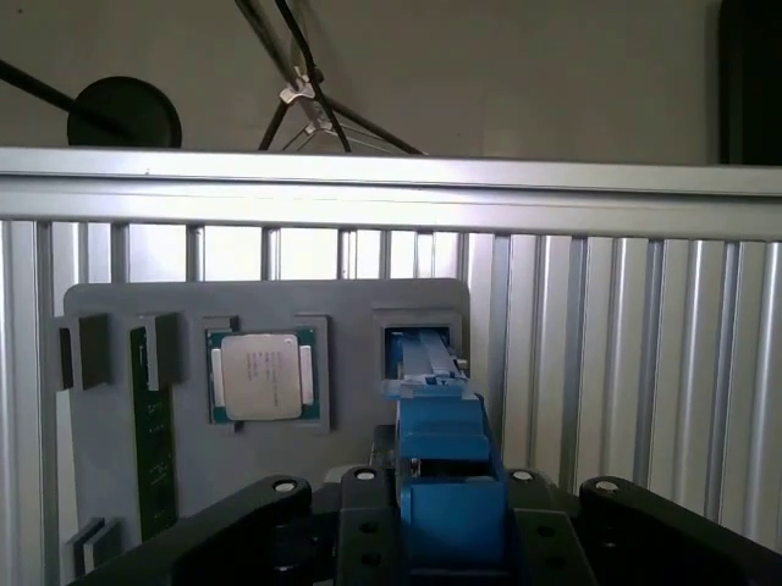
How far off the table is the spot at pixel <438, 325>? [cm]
2.6
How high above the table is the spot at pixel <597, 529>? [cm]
15.3
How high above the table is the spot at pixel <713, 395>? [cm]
0.0
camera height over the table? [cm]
25.0
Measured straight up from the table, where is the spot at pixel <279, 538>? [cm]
15.6
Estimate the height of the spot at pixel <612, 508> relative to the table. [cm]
15.5
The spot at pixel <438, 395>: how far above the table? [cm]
12.6
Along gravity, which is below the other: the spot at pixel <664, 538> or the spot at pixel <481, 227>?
spot at pixel <481, 227>
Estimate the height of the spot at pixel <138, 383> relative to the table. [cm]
3.2
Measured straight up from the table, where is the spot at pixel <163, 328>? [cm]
2.4
